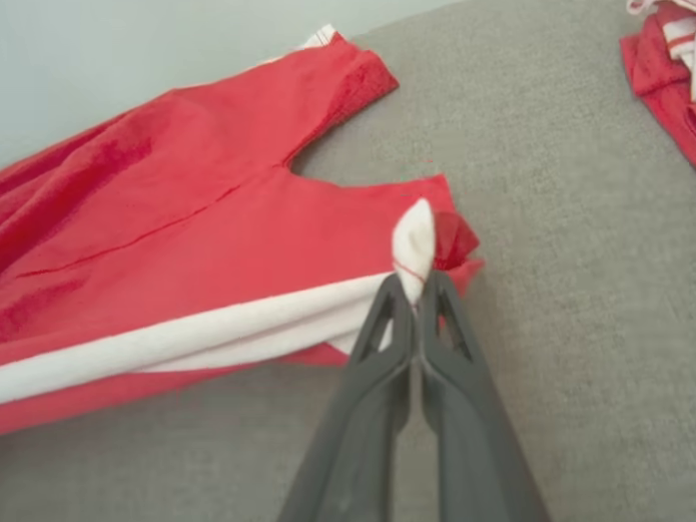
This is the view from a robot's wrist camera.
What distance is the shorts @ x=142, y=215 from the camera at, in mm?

305 mm.

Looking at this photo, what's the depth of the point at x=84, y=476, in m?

0.234 m.

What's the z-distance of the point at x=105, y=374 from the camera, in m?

0.189 m.

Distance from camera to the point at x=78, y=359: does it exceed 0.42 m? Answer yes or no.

No.

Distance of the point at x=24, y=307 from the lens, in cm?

28.7 cm.

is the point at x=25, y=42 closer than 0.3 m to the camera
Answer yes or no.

No.

